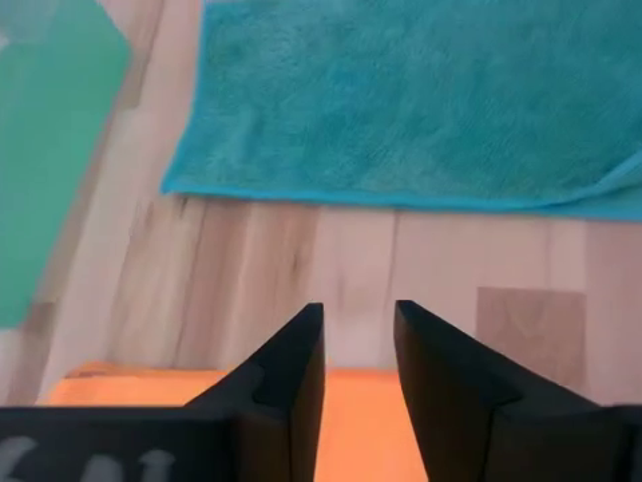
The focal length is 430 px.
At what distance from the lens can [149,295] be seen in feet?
0.91

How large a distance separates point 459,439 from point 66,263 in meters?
0.31

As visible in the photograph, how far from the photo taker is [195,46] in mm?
331

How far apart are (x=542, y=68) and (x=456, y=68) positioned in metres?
0.05

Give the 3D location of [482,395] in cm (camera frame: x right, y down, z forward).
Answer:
(2.3, 2.2, 6.1)

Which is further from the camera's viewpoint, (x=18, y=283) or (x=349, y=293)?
(x=18, y=283)

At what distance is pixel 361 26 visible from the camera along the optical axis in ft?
0.94

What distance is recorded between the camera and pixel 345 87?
27.6 centimetres

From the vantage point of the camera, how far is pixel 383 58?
27.3 centimetres

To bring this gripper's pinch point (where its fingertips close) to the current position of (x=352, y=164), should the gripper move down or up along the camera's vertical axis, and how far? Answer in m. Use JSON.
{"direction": "up", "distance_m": 0.066}

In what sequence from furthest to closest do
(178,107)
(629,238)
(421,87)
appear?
(178,107) → (421,87) → (629,238)

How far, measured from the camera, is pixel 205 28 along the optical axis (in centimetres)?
32.8

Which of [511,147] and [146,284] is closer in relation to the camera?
[511,147]

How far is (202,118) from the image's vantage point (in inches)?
12.03

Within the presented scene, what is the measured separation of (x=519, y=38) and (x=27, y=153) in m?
0.32

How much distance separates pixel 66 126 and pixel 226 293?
0.18 m

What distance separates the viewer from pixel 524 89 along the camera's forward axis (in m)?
0.24

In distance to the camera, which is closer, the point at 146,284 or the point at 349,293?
the point at 349,293

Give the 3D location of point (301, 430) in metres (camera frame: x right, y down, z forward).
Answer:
(-0.003, 0.029, 0.066)

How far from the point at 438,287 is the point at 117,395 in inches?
7.75

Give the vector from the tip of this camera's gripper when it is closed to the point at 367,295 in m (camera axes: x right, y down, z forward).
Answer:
(0.016, 0.009, 0.125)

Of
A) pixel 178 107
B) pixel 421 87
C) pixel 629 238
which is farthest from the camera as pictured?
pixel 178 107

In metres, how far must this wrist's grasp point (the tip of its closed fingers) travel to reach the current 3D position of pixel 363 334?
0.12

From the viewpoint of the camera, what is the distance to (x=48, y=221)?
12.12 inches

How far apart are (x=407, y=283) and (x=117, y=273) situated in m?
0.19

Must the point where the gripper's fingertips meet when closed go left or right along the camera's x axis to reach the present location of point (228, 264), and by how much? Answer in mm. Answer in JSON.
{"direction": "left", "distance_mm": 66}

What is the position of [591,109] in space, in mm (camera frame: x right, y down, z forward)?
(140, -68, 224)
